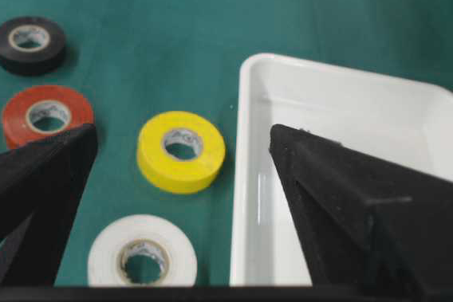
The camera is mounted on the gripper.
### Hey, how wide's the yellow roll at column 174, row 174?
Somewhere near 7.2 cm.

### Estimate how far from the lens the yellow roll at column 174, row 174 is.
Estimated at 40.6 cm.

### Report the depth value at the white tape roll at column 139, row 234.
36.6 cm.

